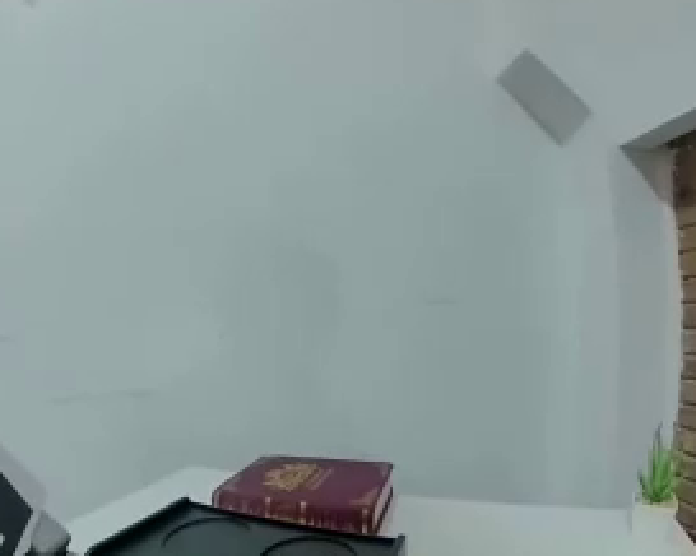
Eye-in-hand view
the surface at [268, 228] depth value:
36.1 in
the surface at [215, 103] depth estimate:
37.3 in
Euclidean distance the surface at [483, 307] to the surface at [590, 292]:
12.0 in
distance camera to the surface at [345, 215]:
37.6 in
